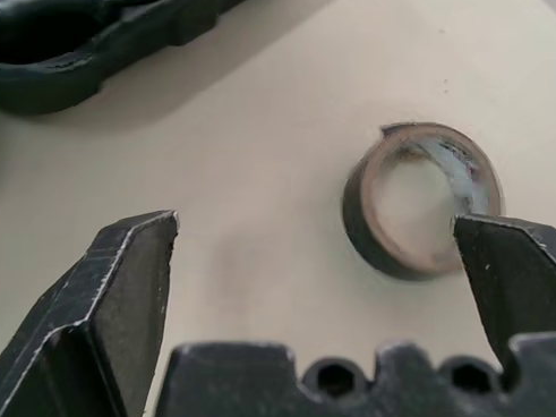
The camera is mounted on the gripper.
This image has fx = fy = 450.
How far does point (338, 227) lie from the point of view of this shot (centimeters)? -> Around 14.3 cm.
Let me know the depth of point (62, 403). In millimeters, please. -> About 59 mm.
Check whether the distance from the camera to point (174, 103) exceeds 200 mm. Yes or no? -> No
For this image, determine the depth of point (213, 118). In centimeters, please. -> Roughly 14.4 cm from the viewpoint.
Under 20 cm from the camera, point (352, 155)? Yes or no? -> Yes
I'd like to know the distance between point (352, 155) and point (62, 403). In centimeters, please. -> Around 11.4 cm.
